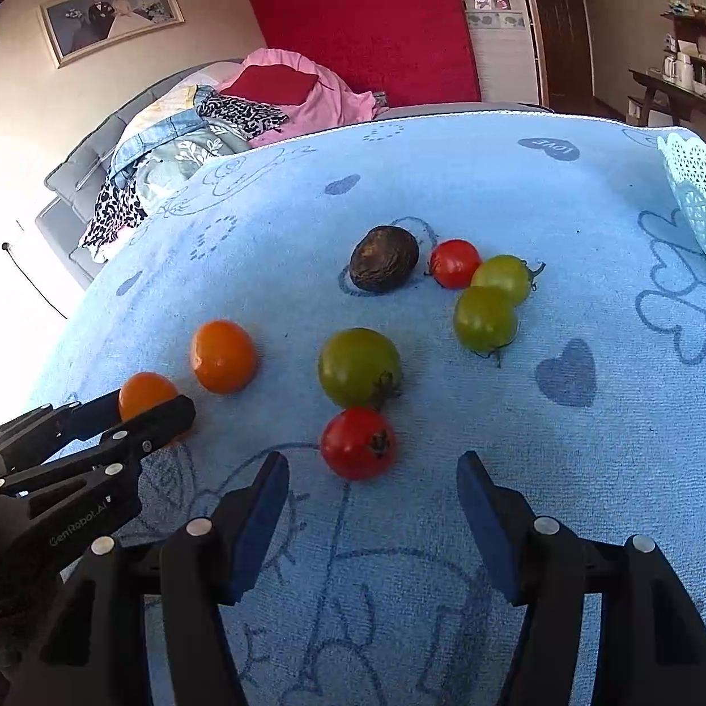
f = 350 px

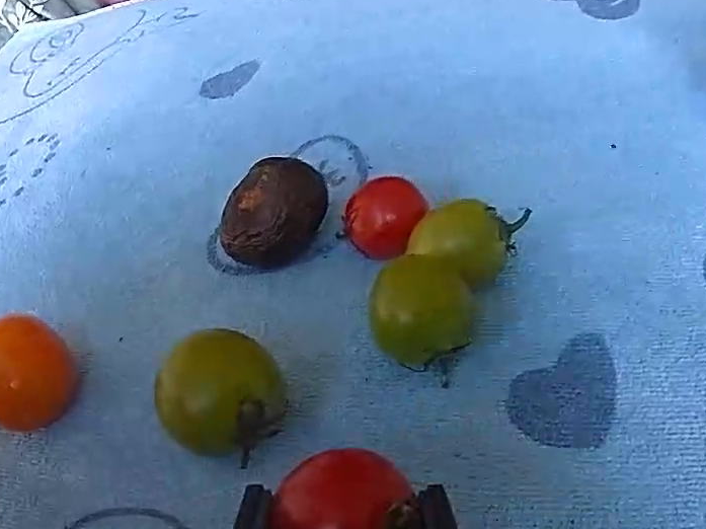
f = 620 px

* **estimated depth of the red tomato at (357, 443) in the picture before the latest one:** 12.3 centimeters
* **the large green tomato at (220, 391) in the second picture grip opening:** 3.5 centimeters
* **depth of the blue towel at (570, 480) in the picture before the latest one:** 11.4 centimeters
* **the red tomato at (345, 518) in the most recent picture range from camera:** 10.7 centimeters
